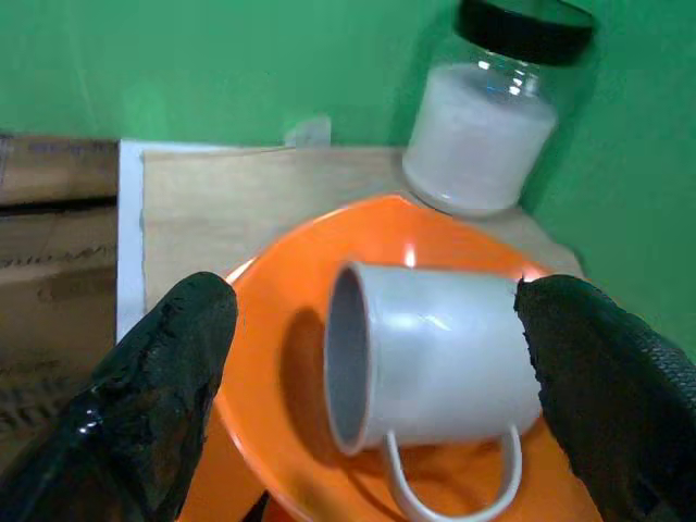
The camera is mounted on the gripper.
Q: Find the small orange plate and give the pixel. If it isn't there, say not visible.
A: <285, 327>
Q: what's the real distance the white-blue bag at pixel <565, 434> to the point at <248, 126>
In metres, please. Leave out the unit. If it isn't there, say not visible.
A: not visible
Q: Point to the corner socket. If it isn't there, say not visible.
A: not visible
